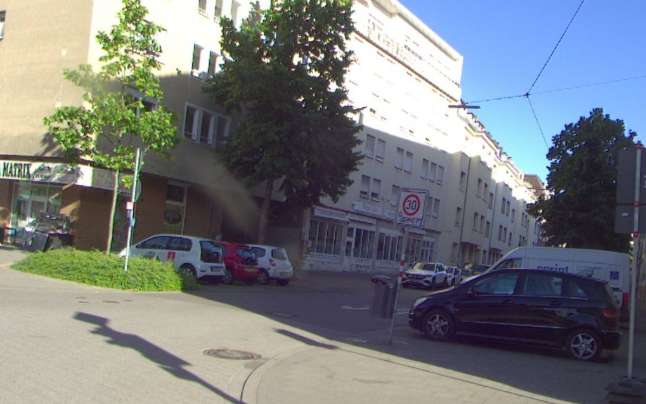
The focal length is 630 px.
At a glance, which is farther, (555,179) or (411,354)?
(555,179)

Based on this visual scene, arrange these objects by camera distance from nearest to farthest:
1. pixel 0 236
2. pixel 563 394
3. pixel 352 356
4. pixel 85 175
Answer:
pixel 563 394
pixel 352 356
pixel 85 175
pixel 0 236

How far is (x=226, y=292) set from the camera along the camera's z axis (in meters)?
18.7

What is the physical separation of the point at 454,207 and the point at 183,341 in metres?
47.8

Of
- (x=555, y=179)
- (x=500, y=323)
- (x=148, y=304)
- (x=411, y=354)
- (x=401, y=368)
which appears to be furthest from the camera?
(x=555, y=179)

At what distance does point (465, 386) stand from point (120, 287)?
10.6 meters

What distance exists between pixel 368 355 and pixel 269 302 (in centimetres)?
741

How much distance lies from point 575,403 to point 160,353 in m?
5.13

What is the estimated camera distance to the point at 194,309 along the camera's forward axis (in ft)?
43.1

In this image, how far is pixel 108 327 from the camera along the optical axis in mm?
9672

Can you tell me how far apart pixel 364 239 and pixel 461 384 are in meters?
39.4

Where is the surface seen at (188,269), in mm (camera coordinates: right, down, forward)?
(-4158, 2053, 19687)

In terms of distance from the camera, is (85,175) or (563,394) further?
(85,175)

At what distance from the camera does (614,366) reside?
10.4m

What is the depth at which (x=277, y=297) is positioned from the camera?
1935 cm

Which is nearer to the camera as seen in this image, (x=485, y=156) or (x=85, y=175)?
(x=85, y=175)

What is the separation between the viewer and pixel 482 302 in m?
11.8

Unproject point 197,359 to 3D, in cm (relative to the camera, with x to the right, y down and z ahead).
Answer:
(-160, 194, 799)

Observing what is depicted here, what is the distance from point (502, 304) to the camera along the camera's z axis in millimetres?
11634

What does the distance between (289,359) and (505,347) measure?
5.74 metres

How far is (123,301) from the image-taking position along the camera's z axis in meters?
13.5

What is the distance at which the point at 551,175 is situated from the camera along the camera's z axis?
4161cm

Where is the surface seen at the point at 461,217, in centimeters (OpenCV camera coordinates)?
(1286, 144, 5735)
